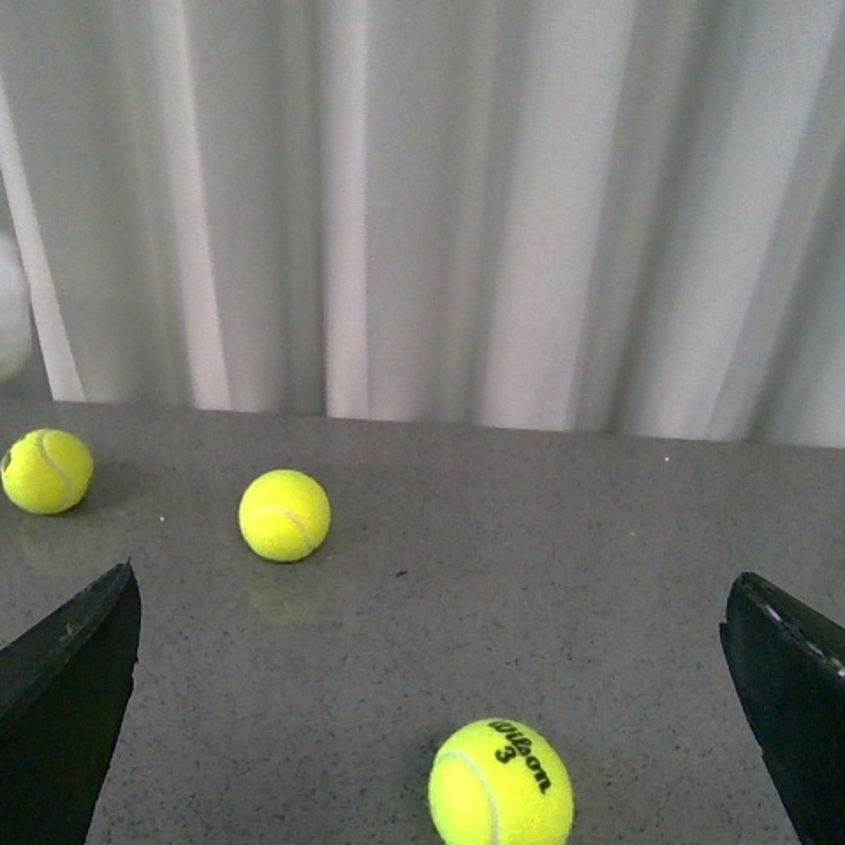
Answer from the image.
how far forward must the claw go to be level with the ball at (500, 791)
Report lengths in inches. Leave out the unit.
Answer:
4.4
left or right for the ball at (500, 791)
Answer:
right
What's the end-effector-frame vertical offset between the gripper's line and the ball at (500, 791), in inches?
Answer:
down: 8.8
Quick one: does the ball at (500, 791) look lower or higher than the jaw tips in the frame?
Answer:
lower
